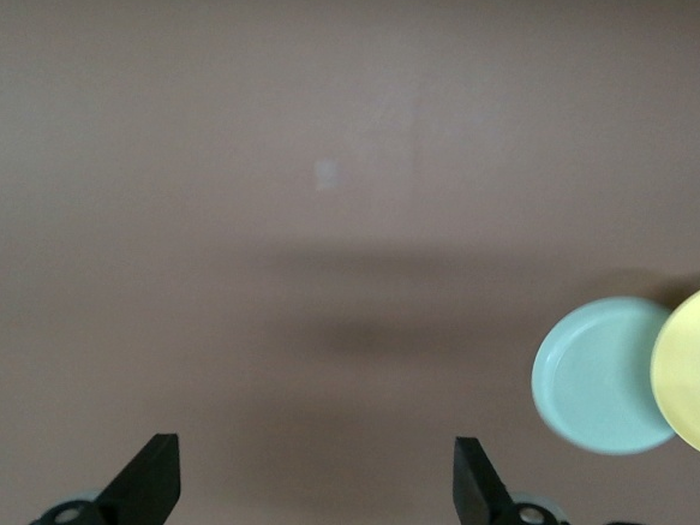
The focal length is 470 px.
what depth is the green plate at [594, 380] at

20.1 in

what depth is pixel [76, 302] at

22.1 in

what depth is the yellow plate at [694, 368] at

19.0 in

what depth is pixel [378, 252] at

20.2 in

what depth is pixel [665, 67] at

17.7 in

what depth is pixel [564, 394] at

20.4 in

